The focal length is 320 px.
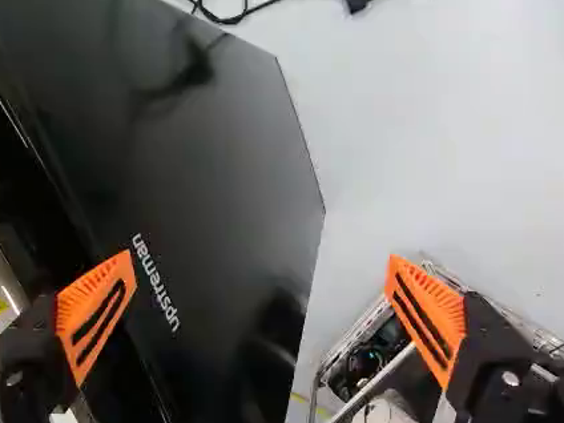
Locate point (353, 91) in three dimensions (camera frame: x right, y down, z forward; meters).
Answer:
(0.186, -0.319, 0.839)

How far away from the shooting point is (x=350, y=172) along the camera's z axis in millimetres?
908

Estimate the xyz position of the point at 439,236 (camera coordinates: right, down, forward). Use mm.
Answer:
(434, 66, 926)

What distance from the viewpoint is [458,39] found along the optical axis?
0.763 meters

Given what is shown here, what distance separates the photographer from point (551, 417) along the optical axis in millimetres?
110

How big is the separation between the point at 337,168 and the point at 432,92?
30.1 cm

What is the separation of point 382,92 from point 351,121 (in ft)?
0.340

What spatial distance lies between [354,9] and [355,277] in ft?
2.410

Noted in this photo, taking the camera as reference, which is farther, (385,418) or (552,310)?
(552,310)

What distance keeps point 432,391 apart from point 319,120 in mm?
665

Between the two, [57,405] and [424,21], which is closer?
[57,405]

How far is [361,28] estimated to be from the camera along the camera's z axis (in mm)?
786

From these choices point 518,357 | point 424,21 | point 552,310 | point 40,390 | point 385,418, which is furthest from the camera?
point 552,310

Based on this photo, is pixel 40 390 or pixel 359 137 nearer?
pixel 40 390

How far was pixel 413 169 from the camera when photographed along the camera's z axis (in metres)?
0.882

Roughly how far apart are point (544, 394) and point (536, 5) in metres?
0.931

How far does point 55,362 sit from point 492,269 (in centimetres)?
105.6

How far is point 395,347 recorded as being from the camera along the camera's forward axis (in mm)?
913

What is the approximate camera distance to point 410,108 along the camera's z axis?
83.3cm

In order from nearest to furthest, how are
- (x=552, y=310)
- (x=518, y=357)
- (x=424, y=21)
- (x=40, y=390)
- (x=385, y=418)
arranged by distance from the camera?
1. (x=40, y=390)
2. (x=518, y=357)
3. (x=385, y=418)
4. (x=424, y=21)
5. (x=552, y=310)

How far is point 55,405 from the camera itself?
110 millimetres

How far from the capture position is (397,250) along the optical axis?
0.960 meters

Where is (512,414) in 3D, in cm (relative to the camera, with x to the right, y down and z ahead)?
(6.9, 6.0, 10.2)
